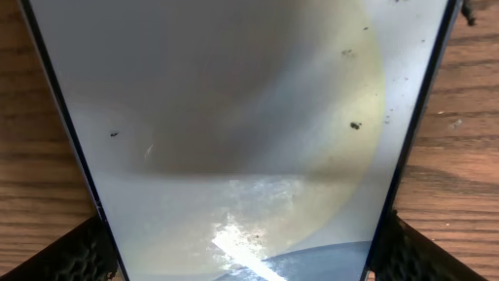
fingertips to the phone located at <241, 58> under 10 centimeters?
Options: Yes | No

Yes

